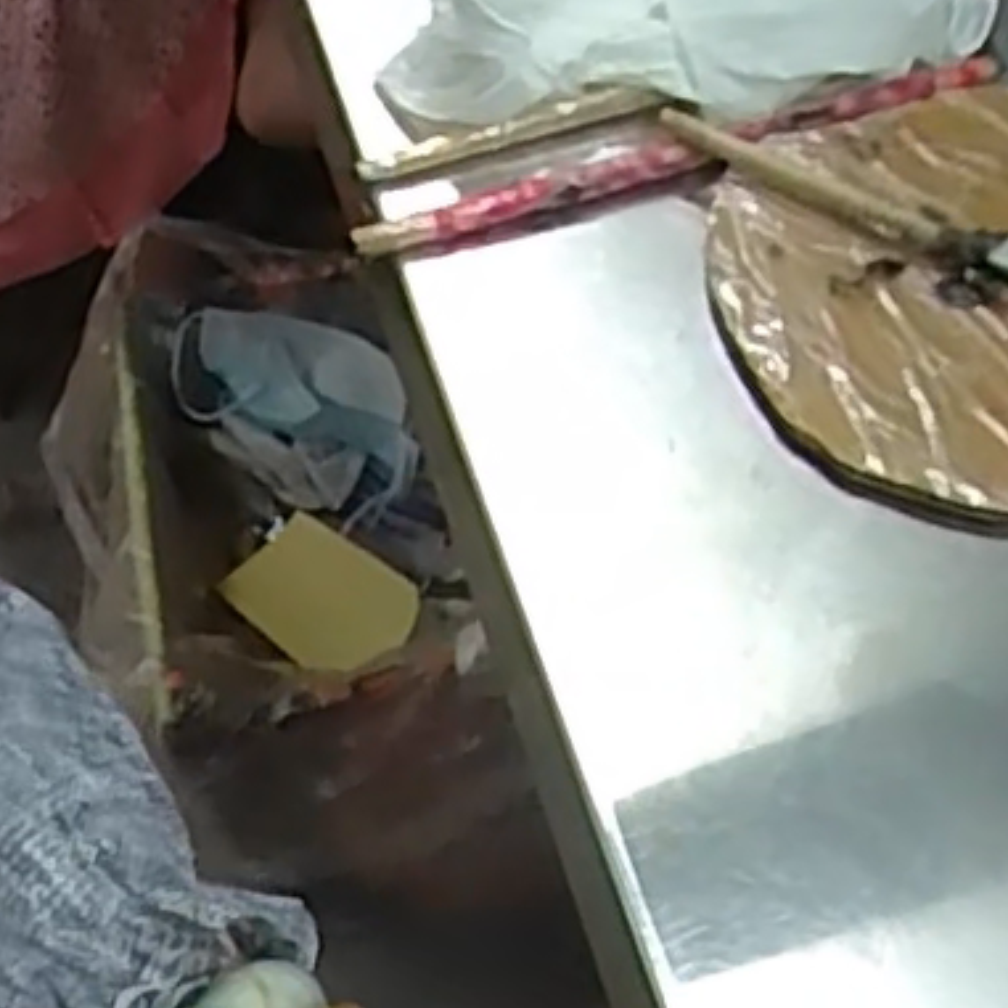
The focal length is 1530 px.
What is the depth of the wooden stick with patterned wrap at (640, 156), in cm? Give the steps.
Edges: (355, 246), (995, 62)
True size ≈ 20.6 cm
Size in the image = √((995 − 355)² + (246 − 62)²) = 666 px
Distance = focal length × true size / size in the image = 1530 × 20.6 / 666 = 47.3 cm
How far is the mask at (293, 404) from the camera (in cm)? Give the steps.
Edges: (175, 401), (406, 401)
True size ≈ 14.3 cm
Size in the image = 406 − 175 = 231 px
Distance = focal length × true size / size in the image = 1530 × 14.3 / 231 = 94.7 cm
